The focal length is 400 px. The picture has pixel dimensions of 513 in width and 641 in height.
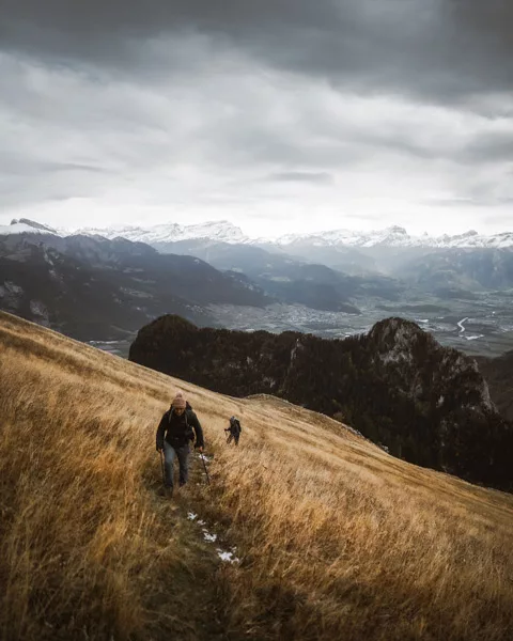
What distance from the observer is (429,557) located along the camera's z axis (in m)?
8.00

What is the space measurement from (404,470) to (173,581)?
43645 mm

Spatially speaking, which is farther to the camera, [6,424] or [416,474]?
[416,474]

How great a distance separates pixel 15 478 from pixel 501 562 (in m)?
14.0

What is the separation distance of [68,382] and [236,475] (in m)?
8.68

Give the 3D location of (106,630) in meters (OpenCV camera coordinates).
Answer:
(-1.48, 3.07, 3.93)

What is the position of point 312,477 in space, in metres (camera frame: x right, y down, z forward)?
(2.23, 6.21, 15.77)

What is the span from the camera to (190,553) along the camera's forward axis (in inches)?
227

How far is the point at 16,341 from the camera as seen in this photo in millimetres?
28750

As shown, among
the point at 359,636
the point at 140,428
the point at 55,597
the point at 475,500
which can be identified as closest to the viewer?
the point at 55,597

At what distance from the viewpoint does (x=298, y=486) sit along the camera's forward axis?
11.5 meters

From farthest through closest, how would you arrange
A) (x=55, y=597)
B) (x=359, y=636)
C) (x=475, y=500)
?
(x=475, y=500), (x=359, y=636), (x=55, y=597)

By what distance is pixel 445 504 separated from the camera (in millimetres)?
27891

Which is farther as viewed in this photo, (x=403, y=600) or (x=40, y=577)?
(x=403, y=600)

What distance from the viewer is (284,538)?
669 centimetres

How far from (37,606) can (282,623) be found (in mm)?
2687

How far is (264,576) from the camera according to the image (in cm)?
544

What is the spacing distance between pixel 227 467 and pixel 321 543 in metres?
4.15

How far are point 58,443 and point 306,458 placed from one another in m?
20.7

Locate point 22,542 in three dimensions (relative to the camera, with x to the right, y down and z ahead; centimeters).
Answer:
(-256, 243, 435)

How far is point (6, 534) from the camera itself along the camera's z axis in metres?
4.51

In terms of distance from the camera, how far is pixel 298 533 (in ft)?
23.1

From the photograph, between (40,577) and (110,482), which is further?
(110,482)
